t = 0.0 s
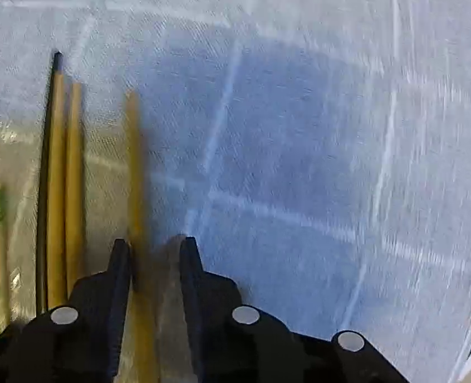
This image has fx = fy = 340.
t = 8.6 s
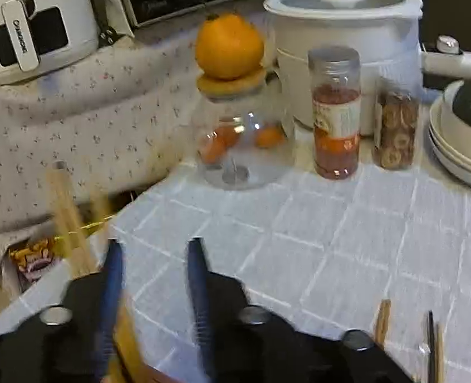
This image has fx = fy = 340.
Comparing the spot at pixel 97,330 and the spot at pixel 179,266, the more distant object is the spot at pixel 179,266.
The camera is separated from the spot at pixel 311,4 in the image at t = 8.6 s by 0.408 m.
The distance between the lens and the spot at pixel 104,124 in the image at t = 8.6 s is 0.573 m.
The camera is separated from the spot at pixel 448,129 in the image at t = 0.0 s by 0.131 m.
